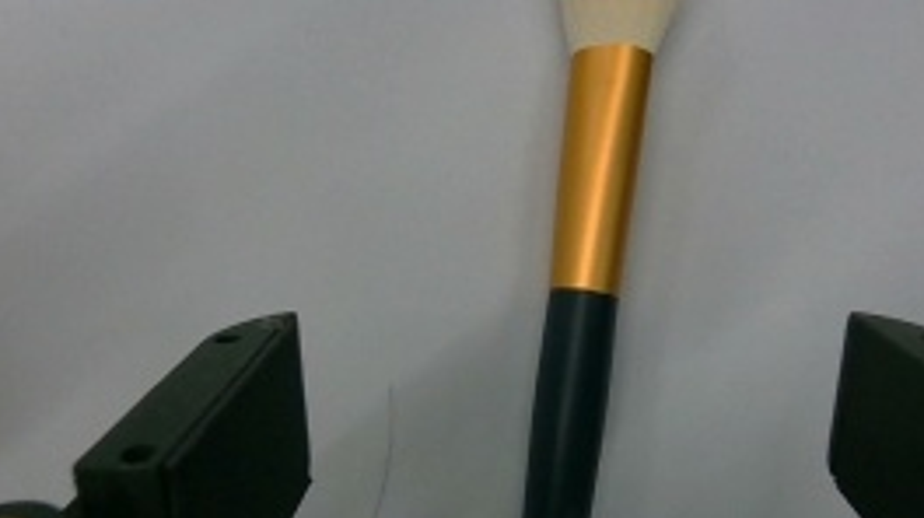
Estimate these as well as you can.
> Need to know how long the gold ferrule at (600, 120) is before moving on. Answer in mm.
46
